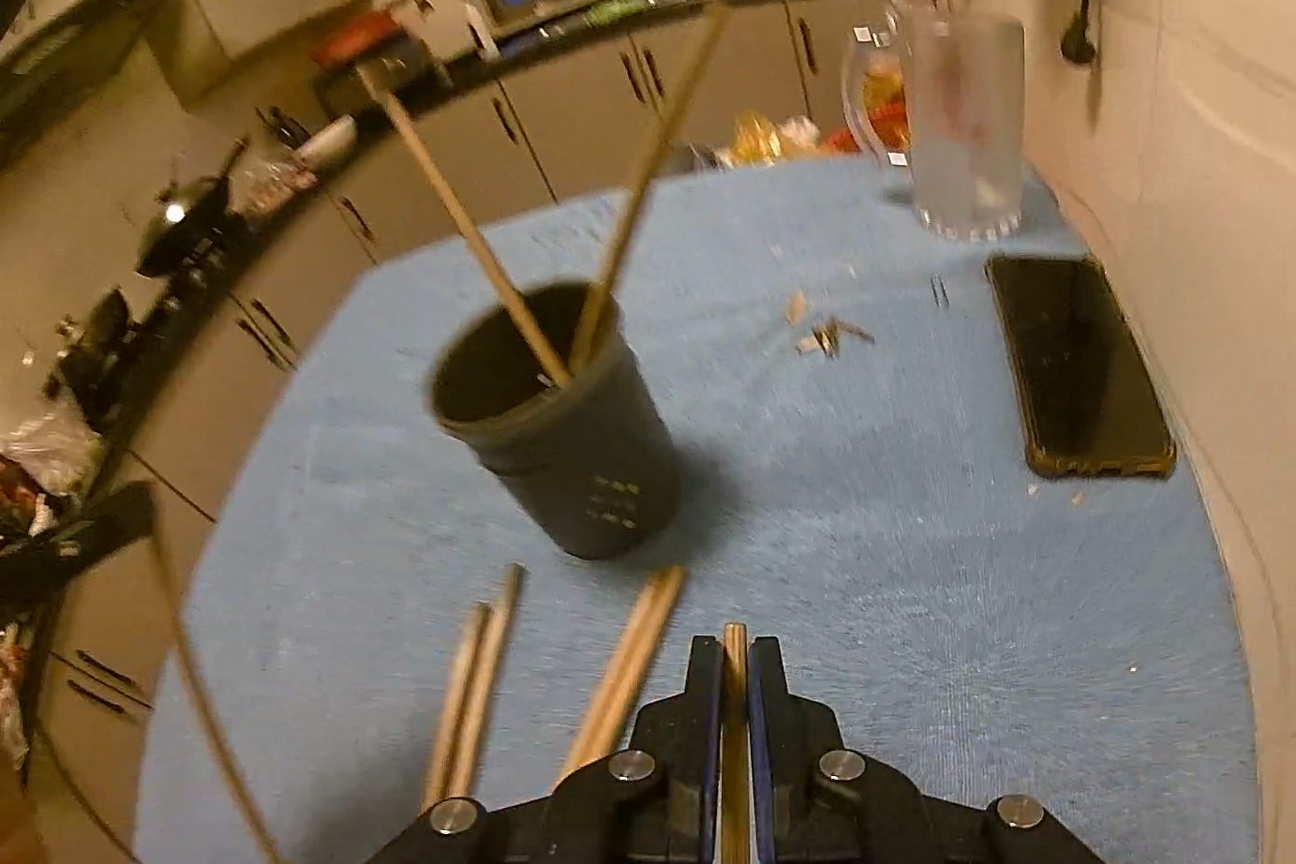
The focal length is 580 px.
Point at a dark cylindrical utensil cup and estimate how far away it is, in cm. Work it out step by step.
Pixel: (585, 454)
Endpoints: (480, 462), (648, 393)
Size in pixels = sqrt((648 - 480)**2 + (462 - 393)**2) = 182 px
True size ~ 6.9 cm
Depth = focal length * true size / size in pixels = 580 * 6.9 / 182 = 22.0 cm
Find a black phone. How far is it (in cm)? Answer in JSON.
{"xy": [1090, 409], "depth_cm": 23.3}
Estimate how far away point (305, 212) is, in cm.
92.4
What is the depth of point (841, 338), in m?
0.30
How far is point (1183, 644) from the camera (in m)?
0.17
